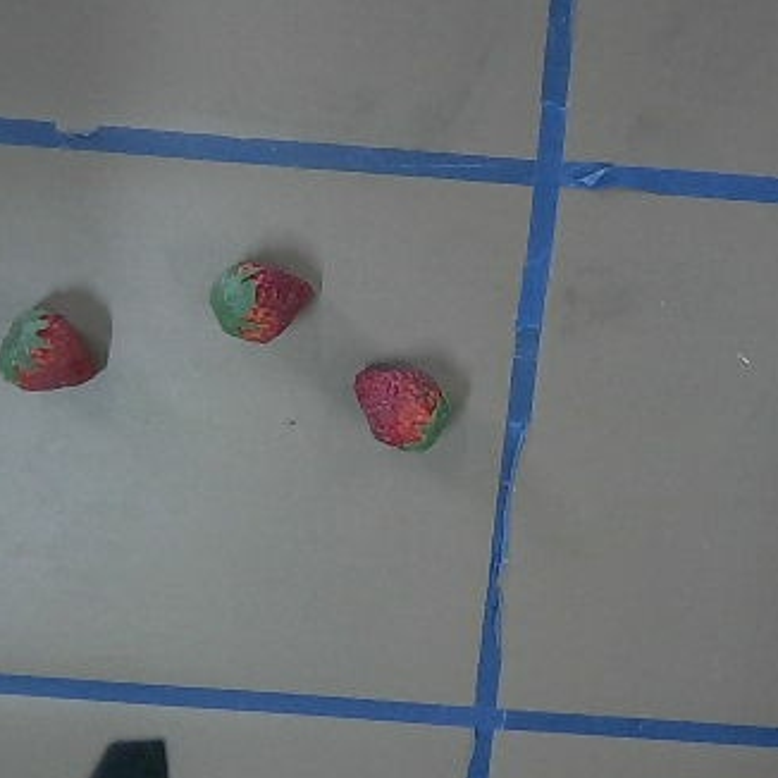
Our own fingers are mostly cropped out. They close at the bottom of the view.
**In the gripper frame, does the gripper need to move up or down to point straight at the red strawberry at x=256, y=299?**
up

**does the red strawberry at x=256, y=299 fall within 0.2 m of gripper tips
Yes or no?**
no

